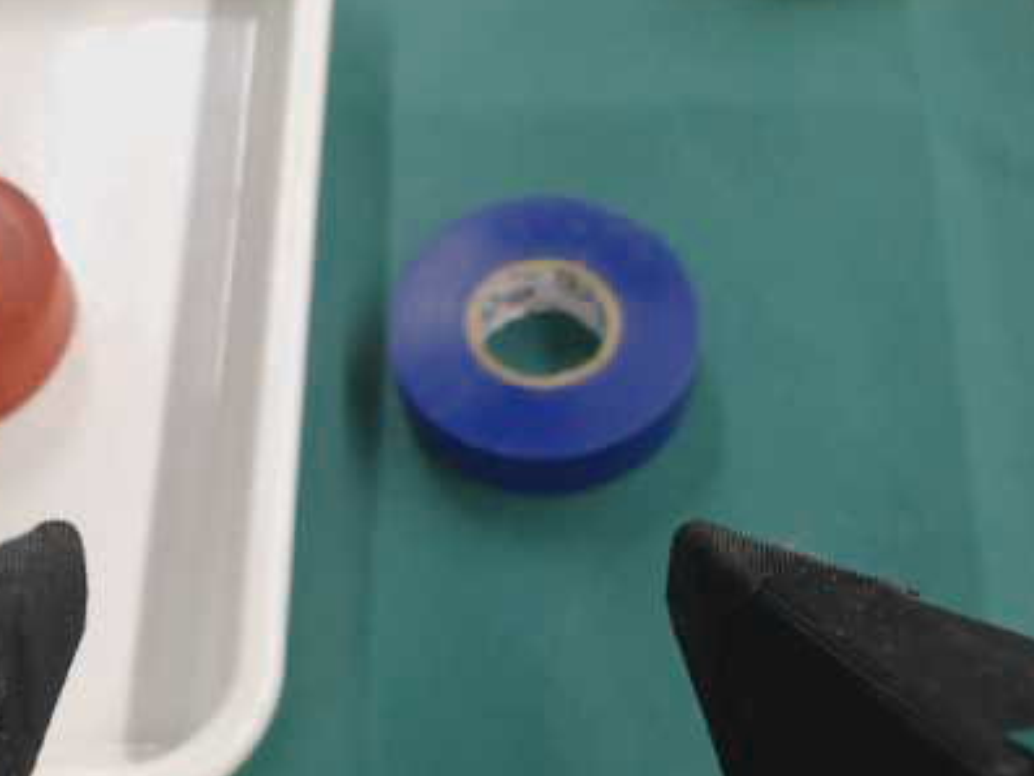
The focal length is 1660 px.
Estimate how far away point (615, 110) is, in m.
0.452
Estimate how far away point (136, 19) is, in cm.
48.4
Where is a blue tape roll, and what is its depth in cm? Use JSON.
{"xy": [530, 433], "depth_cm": 38.7}
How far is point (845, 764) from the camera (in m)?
0.119
